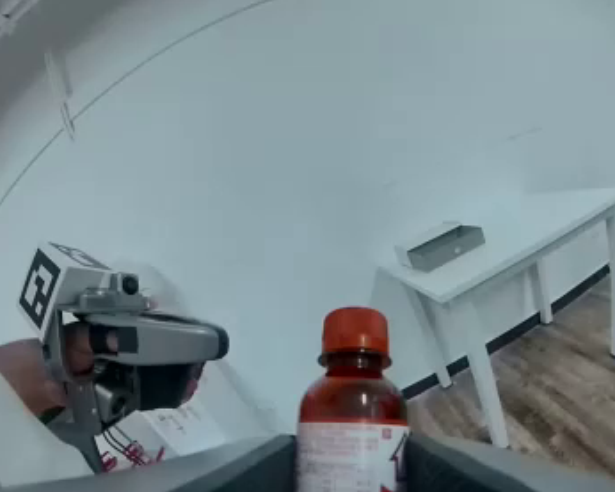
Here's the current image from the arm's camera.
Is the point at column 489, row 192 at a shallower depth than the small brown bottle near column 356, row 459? No.
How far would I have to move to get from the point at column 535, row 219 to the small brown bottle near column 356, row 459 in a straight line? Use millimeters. They're about 964 mm apart.
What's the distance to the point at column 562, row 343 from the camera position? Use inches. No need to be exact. Roughly 35 in from the viewpoint.
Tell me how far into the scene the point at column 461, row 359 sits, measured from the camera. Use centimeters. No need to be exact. It's 112 cm away.
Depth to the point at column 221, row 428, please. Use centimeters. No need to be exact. Approximately 87 cm.
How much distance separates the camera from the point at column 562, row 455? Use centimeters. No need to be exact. Maybe 46 cm.
